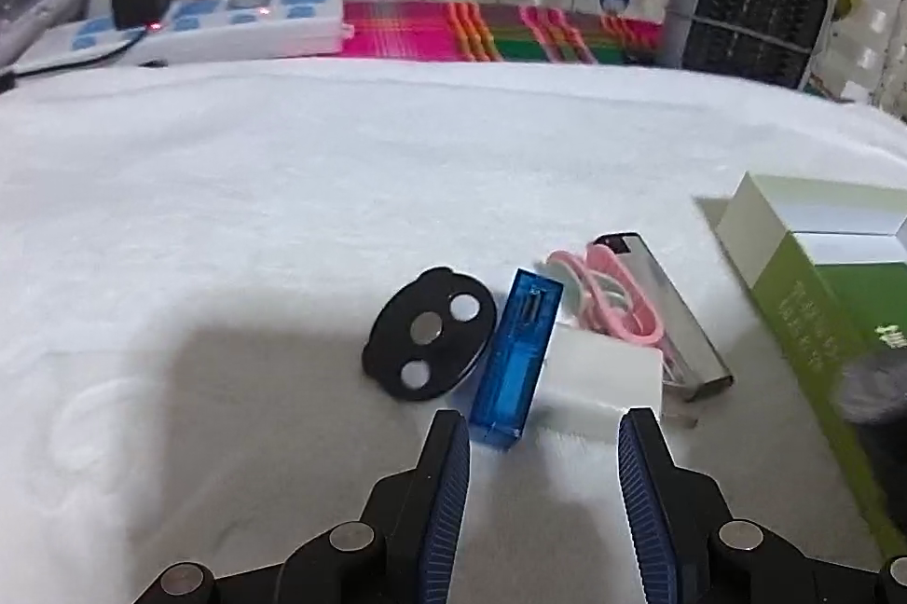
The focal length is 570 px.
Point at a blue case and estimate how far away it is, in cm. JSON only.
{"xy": [506, 387], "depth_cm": 16.1}
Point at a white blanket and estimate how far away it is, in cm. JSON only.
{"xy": [87, 366], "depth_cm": 14.8}
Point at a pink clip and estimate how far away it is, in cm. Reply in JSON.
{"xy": [615, 307], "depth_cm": 19.9}
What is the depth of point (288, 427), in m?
0.157
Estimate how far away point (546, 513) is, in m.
0.157
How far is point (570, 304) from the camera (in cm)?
20.6
